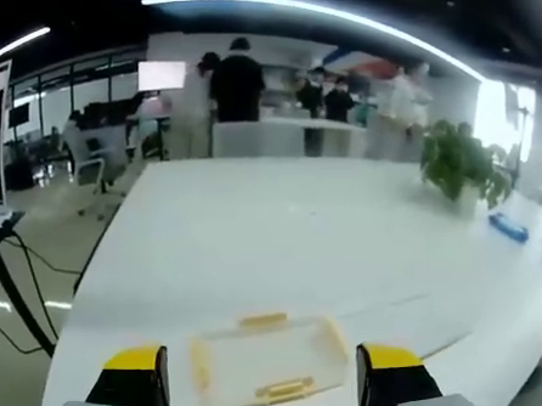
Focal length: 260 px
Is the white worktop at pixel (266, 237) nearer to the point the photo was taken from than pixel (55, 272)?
Yes

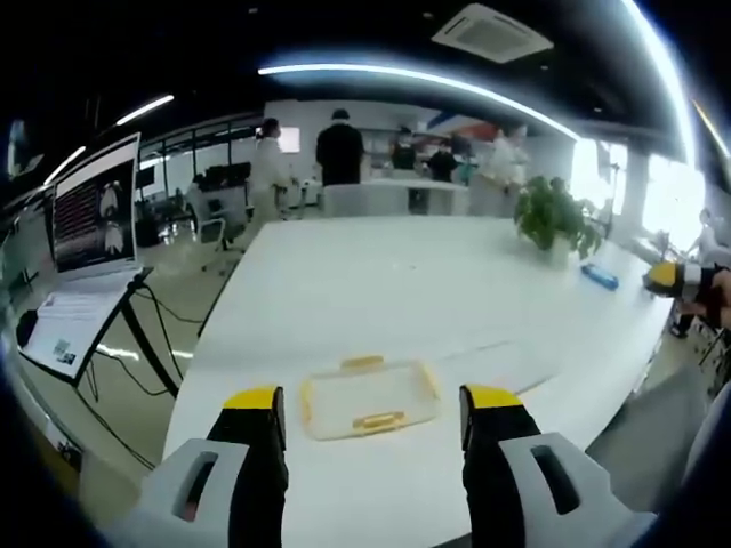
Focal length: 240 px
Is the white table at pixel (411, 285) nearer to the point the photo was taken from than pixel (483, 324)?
No

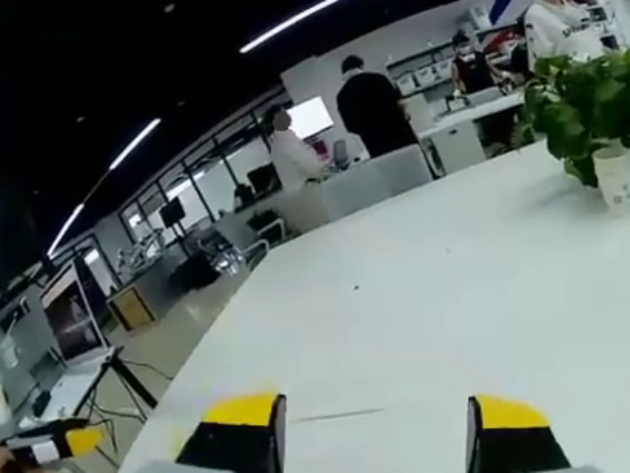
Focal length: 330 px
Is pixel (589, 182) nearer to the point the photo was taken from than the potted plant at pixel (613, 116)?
No

